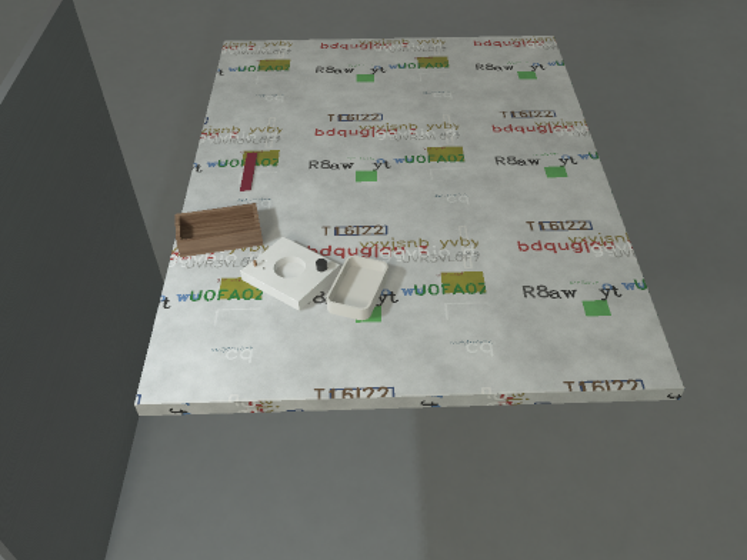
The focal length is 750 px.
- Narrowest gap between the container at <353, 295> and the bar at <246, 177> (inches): 10.6
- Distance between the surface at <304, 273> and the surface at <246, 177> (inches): 11.6
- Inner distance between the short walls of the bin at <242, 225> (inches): 4.7
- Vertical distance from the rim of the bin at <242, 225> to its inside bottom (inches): 0.9
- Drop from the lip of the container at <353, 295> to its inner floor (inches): 0.8
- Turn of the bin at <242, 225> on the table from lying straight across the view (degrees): 12
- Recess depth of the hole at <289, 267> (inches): 0.5
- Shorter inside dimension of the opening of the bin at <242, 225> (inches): 2.4
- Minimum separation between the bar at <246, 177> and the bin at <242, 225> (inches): 3.0
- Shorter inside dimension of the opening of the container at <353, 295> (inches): 2.4
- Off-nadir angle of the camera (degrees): 46
